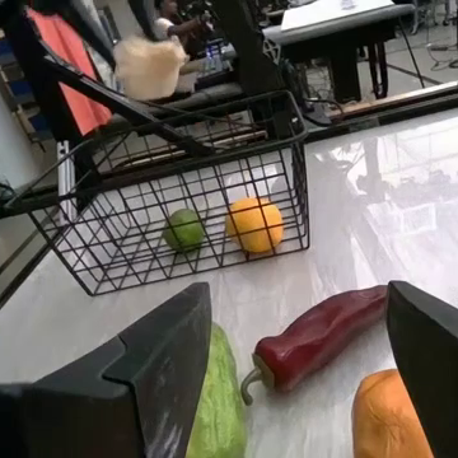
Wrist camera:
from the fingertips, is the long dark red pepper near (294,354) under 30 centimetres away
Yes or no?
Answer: yes
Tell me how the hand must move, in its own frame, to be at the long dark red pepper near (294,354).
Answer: right: 1.0 centimetres; down: 10.8 centimetres; forward: 12.0 centimetres
